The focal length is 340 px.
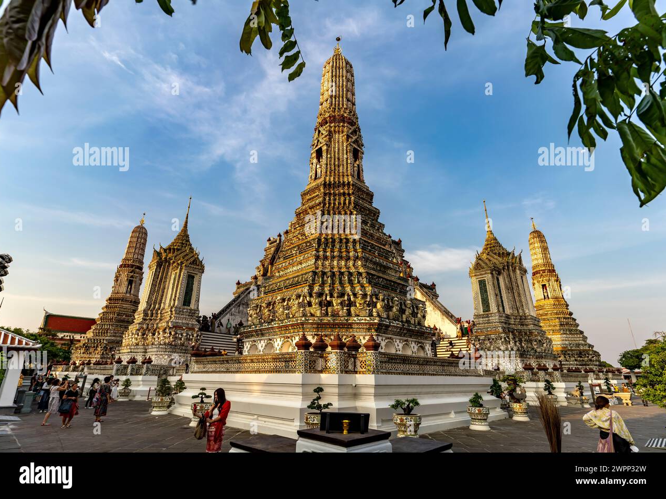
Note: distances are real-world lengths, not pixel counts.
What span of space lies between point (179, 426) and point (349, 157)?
18.3 metres

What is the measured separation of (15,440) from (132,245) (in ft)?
143

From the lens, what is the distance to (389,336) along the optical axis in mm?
16037

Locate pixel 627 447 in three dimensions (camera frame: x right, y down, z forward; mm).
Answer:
(4556, 3056, 5195)

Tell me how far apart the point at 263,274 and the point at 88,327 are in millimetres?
37650

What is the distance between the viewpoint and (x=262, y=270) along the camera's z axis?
123 ft

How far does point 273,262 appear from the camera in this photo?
37.6 metres

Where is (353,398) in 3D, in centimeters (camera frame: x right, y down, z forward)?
(61, 449, 1010)

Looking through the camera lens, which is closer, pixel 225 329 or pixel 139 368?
pixel 139 368

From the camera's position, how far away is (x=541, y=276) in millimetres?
40879

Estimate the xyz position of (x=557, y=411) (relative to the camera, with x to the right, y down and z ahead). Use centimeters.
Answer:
(396, 285, 592)

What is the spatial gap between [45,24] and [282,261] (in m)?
19.4

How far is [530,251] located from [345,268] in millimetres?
35620

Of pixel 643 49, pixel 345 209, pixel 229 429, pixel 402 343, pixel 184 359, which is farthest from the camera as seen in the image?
pixel 184 359

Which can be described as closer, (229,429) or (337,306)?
(229,429)

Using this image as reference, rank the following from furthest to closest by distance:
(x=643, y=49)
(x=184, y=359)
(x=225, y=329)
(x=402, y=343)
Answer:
(x=225, y=329) → (x=184, y=359) → (x=402, y=343) → (x=643, y=49)

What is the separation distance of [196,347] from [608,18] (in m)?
19.9

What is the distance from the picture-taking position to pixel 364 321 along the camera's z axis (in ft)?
50.8

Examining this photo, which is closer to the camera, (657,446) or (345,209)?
(657,446)

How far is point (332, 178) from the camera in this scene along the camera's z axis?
2220cm

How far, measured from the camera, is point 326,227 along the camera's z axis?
19983mm

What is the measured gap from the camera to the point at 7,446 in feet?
21.2

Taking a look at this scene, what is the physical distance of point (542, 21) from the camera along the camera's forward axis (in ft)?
5.72
